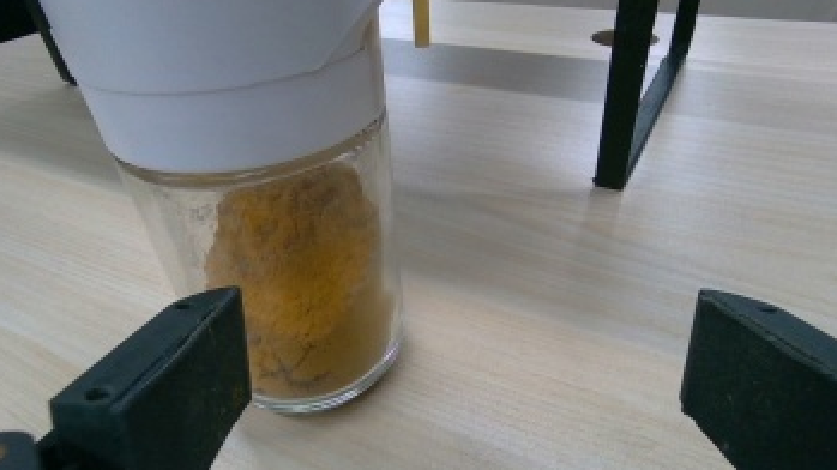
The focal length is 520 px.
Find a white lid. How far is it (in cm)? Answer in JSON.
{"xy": [229, 75], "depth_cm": 8.2}
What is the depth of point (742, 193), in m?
0.211
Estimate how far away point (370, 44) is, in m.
0.096
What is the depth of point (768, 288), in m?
0.169
